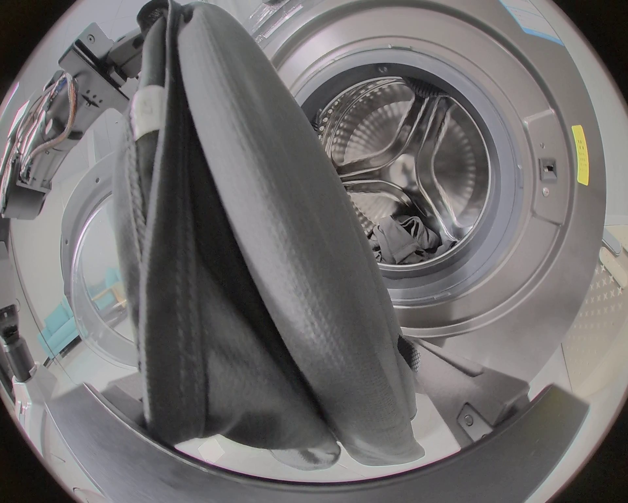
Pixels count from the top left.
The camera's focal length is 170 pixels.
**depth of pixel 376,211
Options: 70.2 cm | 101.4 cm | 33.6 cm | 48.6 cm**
48.6 cm

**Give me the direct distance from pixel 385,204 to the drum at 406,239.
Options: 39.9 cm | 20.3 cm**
20.3 cm

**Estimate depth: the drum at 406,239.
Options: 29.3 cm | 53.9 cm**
29.3 cm

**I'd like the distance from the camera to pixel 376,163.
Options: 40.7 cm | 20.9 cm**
40.7 cm

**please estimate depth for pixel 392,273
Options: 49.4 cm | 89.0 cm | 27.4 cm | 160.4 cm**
27.4 cm

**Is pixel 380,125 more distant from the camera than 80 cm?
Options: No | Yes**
No

